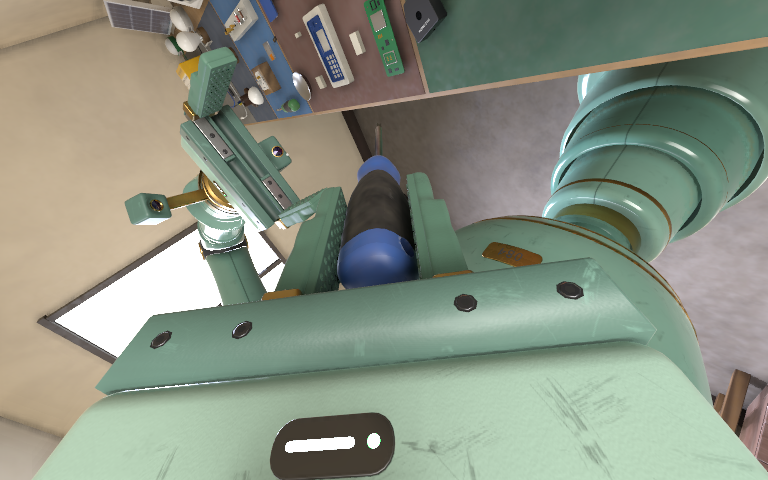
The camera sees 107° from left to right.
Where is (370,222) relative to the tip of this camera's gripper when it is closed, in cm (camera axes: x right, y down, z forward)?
(-0.2, 1.6, -3.7)

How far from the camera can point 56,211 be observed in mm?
1309

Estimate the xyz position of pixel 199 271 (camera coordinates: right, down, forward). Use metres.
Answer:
(-1.126, 0.192, 1.731)

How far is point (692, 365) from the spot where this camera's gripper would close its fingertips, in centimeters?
27.5

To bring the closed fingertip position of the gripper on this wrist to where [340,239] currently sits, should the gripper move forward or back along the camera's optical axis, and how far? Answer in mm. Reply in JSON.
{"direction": "back", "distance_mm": 22}

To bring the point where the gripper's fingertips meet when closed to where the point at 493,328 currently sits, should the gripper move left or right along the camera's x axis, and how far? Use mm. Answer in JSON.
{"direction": "right", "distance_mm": 24}

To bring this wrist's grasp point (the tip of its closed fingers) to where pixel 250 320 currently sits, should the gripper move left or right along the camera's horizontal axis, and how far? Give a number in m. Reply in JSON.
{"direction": "left", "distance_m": 0.028}

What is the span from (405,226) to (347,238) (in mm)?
26

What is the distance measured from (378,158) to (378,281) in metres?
0.092

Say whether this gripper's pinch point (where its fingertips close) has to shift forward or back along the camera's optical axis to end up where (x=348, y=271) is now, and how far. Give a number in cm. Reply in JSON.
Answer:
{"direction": "back", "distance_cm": 4.4}

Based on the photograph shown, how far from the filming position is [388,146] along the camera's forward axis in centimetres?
204.5

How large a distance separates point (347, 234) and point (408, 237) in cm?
2.6

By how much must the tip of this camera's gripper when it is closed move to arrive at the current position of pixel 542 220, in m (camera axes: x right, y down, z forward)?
(0.193, 0.000, 0.187)

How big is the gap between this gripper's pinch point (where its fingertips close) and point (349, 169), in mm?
2130

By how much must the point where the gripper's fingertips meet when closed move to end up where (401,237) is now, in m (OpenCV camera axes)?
(0.011, 0.022, -0.038)

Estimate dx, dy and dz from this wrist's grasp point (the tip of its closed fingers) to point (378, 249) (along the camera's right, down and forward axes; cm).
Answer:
(0.2, 2.6, -4.8)

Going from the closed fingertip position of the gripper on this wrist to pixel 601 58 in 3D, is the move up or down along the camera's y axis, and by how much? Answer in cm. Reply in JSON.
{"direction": "up", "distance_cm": 16.6}

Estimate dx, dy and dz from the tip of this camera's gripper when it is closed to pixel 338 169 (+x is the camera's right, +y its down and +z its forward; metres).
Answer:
(-0.340, -0.509, 1.989)

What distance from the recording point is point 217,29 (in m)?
0.926

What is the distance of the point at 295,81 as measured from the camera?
75.9 centimetres
